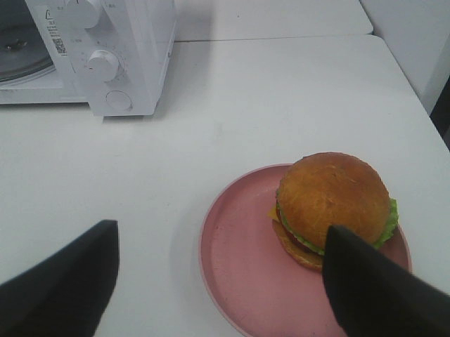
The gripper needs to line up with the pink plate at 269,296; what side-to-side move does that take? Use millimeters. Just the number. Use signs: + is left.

-46

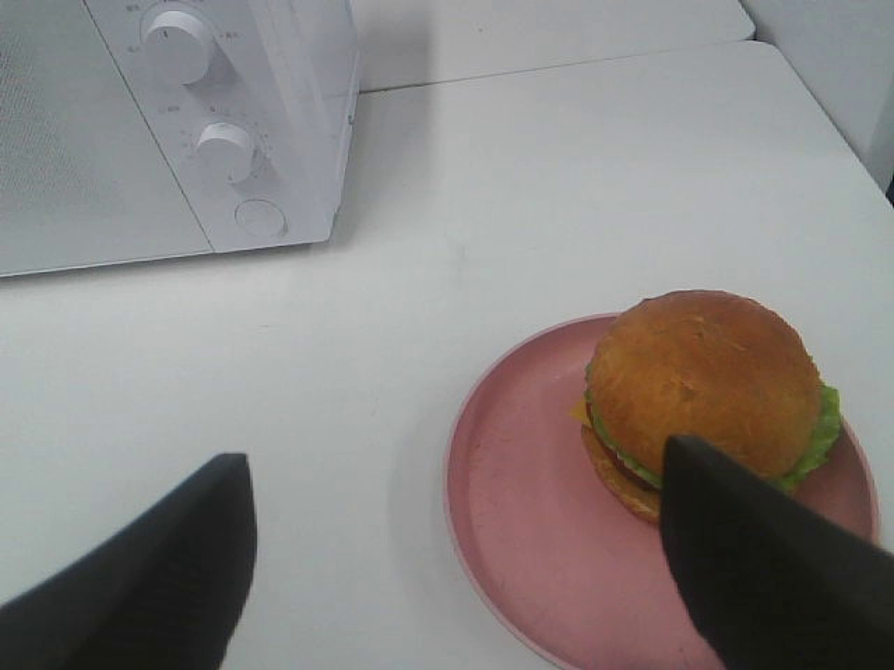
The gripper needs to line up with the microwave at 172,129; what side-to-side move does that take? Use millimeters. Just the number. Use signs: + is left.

172

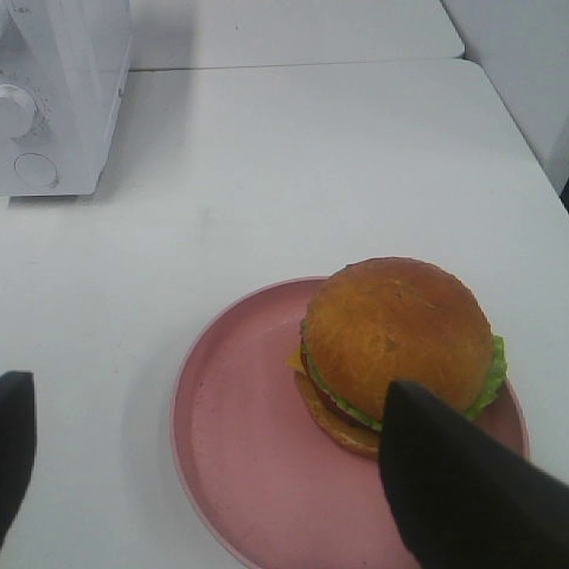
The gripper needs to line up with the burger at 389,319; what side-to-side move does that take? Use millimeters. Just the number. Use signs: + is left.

-92

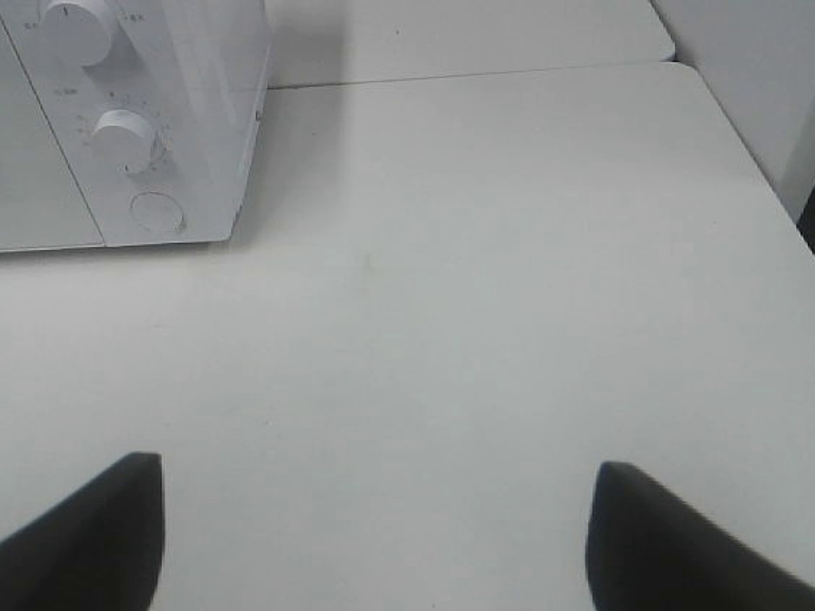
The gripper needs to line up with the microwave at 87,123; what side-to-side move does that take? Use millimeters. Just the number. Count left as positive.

177

